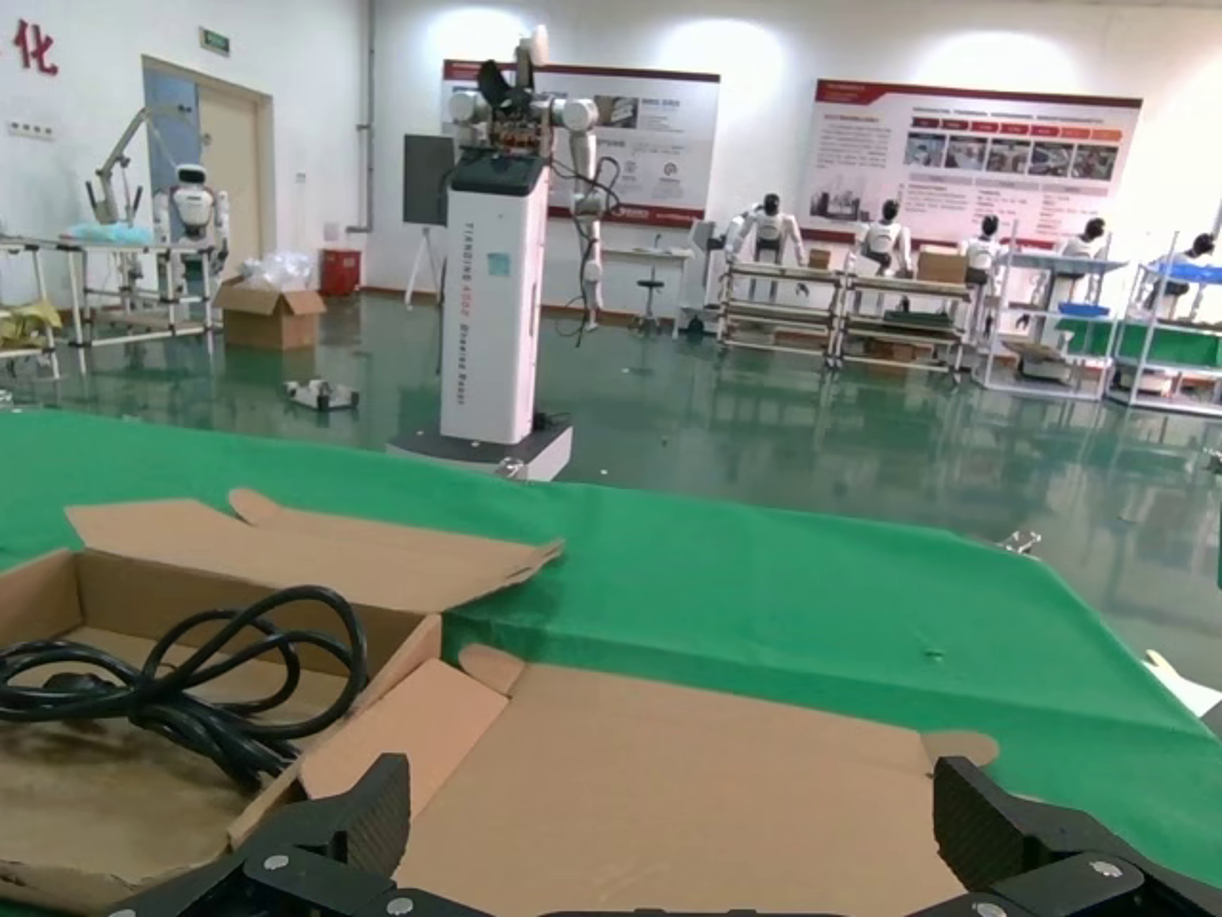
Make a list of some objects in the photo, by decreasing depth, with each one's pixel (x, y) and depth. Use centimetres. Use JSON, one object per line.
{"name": "red box", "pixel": [340, 270], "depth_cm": 701.0}
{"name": "wall poster", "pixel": [659, 127], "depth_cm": 643.8}
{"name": "humanoid robot", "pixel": [774, 230], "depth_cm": 626.6}
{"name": "humanoid robot", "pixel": [884, 241], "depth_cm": 625.3}
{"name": "brown cardboard carton", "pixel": [936, 266], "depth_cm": 615.1}
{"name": "humanoid robot", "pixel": [982, 251], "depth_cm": 602.6}
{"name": "wall poster", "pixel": [1049, 165], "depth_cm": 597.1}
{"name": "humanoid robot", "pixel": [1091, 243], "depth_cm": 589.4}
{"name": "metal shelf rack", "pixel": [1089, 375], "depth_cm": 589.1}
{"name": "green exit sign", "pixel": [212, 41], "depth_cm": 584.5}
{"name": "humanoid robot", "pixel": [201, 211], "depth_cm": 542.6}
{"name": "brown cardboard carton", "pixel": [258, 319], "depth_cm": 525.5}
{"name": "white wheeled robot", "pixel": [510, 140], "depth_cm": 259.3}
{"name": "black cable", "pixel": [153, 696], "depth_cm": 35.1}
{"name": "brown cardboard carton", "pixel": [545, 789], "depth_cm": 34.0}
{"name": "open cardboard box", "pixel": [94, 814], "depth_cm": 32.8}

